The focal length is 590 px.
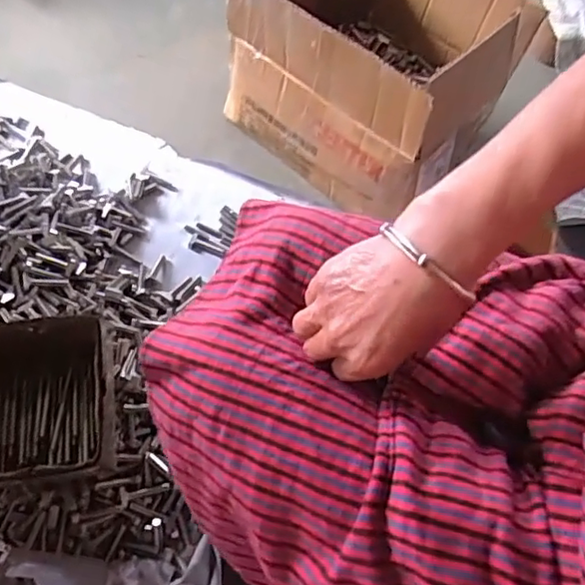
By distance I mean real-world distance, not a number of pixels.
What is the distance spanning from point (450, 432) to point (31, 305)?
519mm

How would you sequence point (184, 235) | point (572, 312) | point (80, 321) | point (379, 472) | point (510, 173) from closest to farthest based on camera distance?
point (510, 173), point (379, 472), point (572, 312), point (80, 321), point (184, 235)

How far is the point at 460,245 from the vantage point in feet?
1.057

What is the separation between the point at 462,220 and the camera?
32.2 cm

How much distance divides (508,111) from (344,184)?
448 mm

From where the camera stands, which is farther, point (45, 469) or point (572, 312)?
point (45, 469)

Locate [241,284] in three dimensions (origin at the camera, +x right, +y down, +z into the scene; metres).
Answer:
(-0.038, -0.006, 0.429)

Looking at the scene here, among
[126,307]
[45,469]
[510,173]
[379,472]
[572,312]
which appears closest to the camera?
[510,173]

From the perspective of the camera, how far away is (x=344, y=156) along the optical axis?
83.1 cm

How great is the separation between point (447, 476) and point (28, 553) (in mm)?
397

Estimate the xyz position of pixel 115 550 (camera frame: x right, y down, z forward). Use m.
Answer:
(-0.195, 0.283, 0.640)

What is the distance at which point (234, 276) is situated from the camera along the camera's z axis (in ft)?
1.454

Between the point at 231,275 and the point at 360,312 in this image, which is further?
the point at 231,275

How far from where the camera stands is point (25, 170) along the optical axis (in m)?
0.863

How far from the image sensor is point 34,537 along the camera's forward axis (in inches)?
23.59

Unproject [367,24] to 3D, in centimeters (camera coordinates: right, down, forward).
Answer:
(11.7, -42.1, 93.7)

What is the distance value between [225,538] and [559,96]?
0.377m

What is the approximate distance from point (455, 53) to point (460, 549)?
748 mm

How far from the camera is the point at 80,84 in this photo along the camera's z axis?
0.996 metres

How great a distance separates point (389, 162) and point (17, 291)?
0.492 m

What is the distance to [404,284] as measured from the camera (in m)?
0.330

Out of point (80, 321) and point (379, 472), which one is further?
point (80, 321)

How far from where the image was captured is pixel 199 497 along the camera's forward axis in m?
0.434
